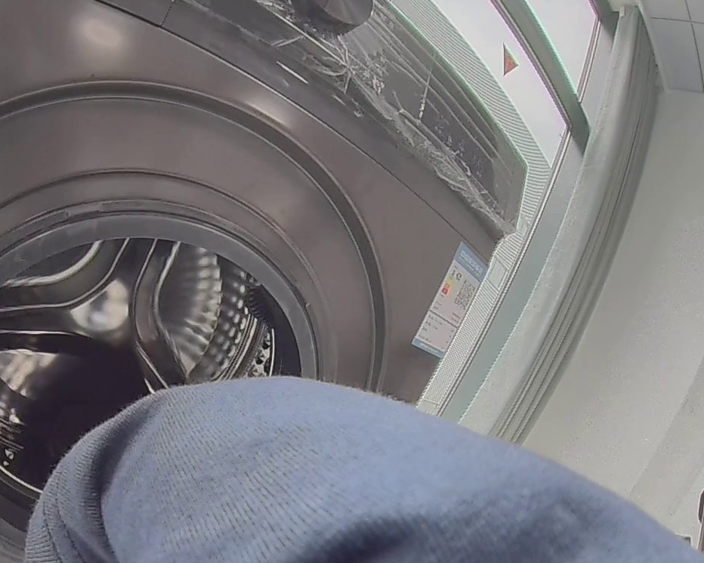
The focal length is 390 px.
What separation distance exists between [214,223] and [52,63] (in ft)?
0.44

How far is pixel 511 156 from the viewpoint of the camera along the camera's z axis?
0.42 metres

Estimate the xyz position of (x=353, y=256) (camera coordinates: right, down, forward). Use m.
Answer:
(0.002, -0.020, 0.322)

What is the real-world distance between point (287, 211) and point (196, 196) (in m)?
0.07

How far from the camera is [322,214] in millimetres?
295

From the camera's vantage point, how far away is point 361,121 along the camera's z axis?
0.934ft

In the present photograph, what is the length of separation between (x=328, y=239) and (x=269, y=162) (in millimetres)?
74

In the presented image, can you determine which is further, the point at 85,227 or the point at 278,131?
the point at 278,131

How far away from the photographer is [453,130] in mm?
346

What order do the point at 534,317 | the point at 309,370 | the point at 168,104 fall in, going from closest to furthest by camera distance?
the point at 168,104, the point at 309,370, the point at 534,317

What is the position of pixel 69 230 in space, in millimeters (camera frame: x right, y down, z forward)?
(-154, -37, 188)

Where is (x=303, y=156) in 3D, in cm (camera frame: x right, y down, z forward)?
(-3.0, -8.5, 27.1)

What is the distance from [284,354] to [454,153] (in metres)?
0.23

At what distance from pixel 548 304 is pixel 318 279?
5.987 feet

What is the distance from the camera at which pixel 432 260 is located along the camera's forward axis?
1.233ft

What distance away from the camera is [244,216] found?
0.26 m

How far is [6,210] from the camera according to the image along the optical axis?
0.543ft

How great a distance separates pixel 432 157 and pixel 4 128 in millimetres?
299

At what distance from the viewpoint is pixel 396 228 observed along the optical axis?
337 mm

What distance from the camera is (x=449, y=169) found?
350mm

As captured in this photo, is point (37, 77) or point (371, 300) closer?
point (37, 77)

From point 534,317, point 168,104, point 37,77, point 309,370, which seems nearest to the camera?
point 37,77

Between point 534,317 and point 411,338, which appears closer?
point 411,338
